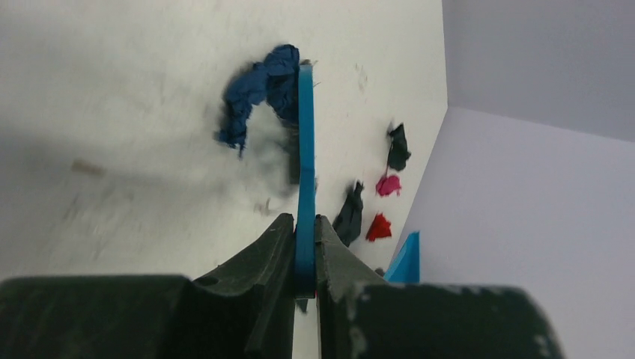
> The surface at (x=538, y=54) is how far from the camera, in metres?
About 0.532 m.
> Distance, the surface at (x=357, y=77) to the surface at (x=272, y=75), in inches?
About 5.4 in.
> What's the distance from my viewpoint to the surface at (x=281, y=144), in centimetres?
About 22.7 cm.
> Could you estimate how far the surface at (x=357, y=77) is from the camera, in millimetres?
About 299 mm.
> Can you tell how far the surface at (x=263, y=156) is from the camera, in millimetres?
About 214 mm.
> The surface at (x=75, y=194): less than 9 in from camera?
Yep.
